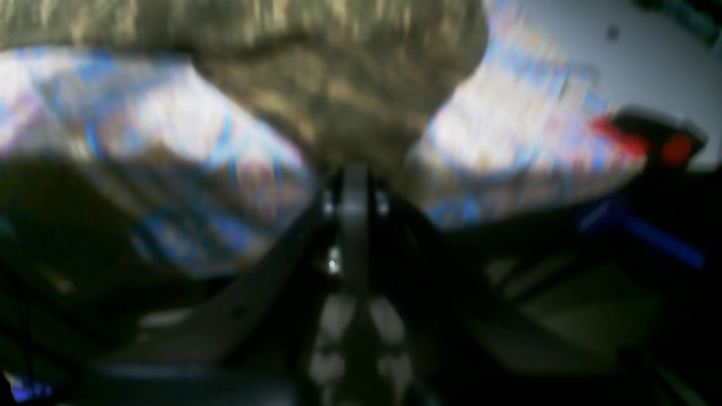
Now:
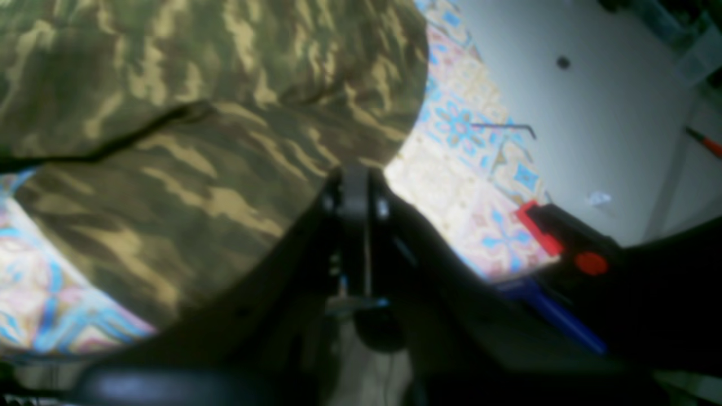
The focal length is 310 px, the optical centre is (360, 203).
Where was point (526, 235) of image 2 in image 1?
[605, 138]
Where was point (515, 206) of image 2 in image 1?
[589, 117]
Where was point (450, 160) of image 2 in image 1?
[520, 84]
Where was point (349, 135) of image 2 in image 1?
[430, 60]
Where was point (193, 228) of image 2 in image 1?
[318, 100]
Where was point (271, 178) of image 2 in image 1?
[373, 79]
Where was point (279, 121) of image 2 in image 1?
[375, 49]
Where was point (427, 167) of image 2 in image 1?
[500, 84]
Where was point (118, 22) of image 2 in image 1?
out of view
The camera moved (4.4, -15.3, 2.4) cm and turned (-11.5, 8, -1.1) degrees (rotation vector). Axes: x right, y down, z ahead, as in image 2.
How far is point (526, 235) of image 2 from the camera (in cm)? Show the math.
Match in image 1: (605, 138)
Lens distortion: small
Without the rotation = (605, 138) rotated by (11.5, -8, 1.1) degrees = (555, 83)
Parallax in y = 83 - 235 = -152 px
Pixels from centre = 83 - 203 = -120 px
Depth = (focal length · move down - pixels from centre · move ahead) / parallax = (310 · (-15.3) - (-120) · 2.4) / (-152) = (-4743 - (-288)) / (-152) = -4455 / (-152) = 29.3 cm
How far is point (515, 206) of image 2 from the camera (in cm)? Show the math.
Match in image 1: (589, 117)
Lens distortion: small
Without the rotation = (589, 117) rotated by (11.5, -8, 1.1) degrees = (544, 61)
Parallax in y = 61 - 206 = -145 px
Pixels from centre = 61 - 203 = -142 px
Depth = (focal length · move down - pixels from centre · move ahead) / parallax = (310 · (-15.3) - (-142) · 2.4) / (-145) = (-4743 - (-340.8)) / (-145) = -4402.2 / (-145) = 30.4 cm
